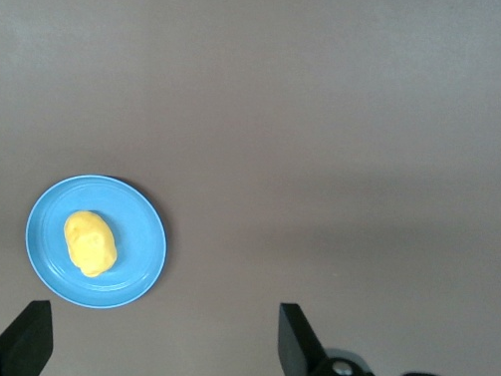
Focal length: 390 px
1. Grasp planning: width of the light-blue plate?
198 mm
